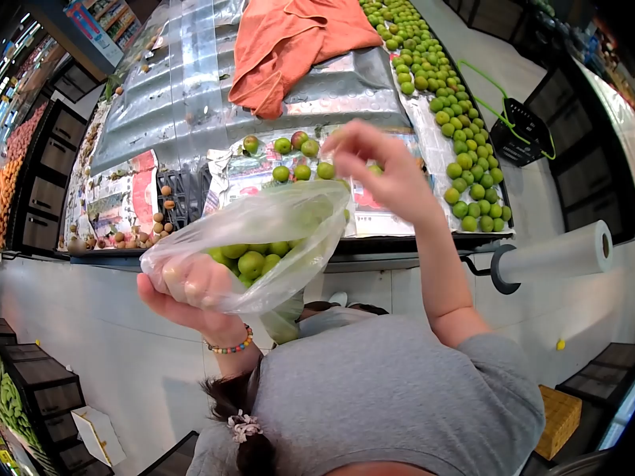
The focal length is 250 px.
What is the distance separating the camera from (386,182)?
204mm

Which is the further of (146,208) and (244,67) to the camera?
(146,208)

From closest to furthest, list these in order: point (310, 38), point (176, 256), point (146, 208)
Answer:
point (176, 256) → point (310, 38) → point (146, 208)

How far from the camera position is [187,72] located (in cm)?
45.6

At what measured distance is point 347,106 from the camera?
0.512 meters

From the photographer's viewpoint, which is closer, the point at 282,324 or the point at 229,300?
the point at 229,300

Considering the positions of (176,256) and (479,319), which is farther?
(479,319)

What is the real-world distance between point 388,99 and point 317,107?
171mm

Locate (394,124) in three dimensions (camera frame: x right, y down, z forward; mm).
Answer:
(185, -266, 513)

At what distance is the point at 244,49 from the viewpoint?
0.442m

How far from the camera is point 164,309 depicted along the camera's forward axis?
7.01 inches

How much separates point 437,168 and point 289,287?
462mm

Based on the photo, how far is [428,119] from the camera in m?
0.532

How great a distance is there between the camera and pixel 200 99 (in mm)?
485

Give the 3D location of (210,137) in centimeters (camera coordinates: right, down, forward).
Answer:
(-25.7, -24.6, 51.9)

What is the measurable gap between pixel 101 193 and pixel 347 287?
1346 mm

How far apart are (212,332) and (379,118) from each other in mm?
529

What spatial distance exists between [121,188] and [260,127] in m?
0.471

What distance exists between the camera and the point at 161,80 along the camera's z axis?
1.553ft

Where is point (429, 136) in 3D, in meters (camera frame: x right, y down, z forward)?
(0.280, -0.248, 0.522)

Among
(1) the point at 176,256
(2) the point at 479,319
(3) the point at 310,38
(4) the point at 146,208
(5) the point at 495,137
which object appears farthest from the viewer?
(5) the point at 495,137

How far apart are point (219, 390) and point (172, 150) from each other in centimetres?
59.6

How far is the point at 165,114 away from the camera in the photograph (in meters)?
0.509
